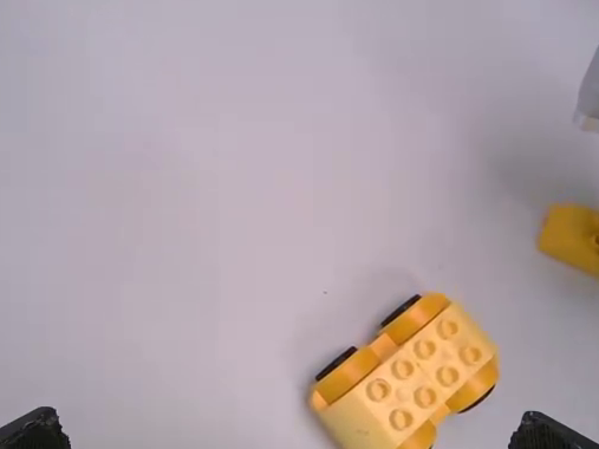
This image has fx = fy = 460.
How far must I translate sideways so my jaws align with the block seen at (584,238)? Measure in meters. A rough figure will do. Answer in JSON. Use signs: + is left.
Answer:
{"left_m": -0.18}
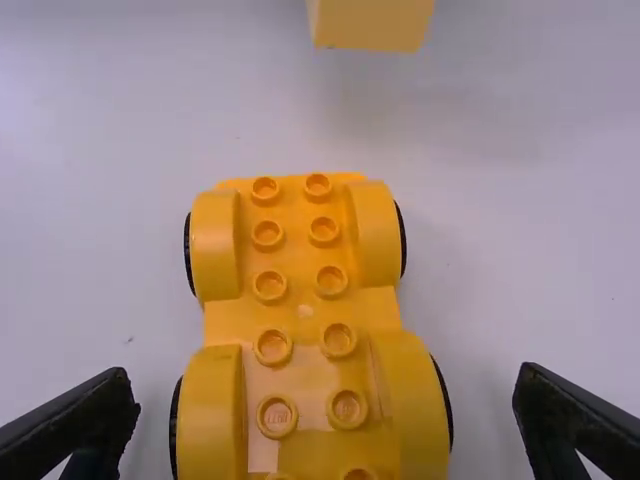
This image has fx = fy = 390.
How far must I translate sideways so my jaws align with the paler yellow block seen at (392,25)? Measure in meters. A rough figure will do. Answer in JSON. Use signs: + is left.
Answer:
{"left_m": -0.02}
